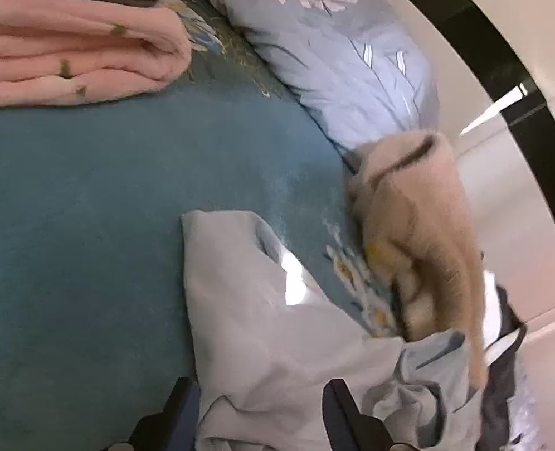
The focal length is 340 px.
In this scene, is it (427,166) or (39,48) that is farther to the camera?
(427,166)

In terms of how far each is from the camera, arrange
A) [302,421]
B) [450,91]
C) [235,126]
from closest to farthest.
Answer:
[302,421], [235,126], [450,91]

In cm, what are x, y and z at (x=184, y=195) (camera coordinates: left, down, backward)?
(5.7, -2.0, -20.6)

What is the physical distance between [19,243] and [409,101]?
91.2cm

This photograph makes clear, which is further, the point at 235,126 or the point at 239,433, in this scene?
the point at 235,126

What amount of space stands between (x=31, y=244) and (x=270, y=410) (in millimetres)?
129

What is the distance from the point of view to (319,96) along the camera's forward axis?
55.1 cm

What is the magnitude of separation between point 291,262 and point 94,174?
5.07 inches

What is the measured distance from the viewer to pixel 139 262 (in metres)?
0.152

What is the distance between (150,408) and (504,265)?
196.3 cm

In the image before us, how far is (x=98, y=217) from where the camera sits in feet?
0.483

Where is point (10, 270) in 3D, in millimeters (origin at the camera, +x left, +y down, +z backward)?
(101, 12, -100)

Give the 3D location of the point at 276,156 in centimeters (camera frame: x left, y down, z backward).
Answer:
(0.1, -7.2, -35.4)

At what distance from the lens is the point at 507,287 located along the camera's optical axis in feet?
5.241

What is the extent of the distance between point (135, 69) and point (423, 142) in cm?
34.1

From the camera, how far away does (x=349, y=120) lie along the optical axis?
55.5 cm

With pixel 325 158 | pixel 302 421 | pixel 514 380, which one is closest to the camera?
pixel 302 421

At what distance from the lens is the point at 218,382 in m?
0.129

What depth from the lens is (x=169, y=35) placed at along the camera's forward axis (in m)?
0.202

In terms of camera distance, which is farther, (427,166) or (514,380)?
(514,380)

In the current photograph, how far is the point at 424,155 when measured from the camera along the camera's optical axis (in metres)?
0.385

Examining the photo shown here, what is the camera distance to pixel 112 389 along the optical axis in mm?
106

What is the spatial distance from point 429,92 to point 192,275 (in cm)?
97.8
